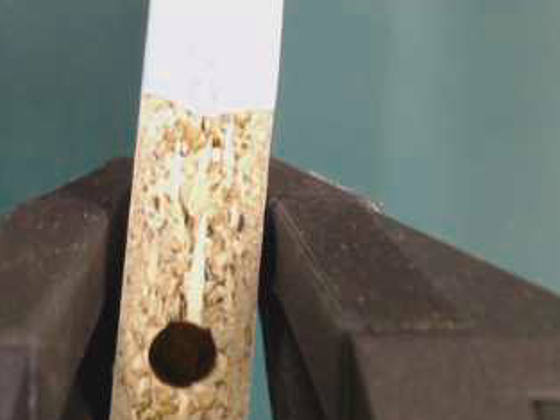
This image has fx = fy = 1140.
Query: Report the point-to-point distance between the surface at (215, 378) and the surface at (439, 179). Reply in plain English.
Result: Around 0.077 m.
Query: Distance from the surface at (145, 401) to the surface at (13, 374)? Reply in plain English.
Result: roughly 0.040 m
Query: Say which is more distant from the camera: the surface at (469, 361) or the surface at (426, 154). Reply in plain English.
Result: That's the surface at (426, 154).
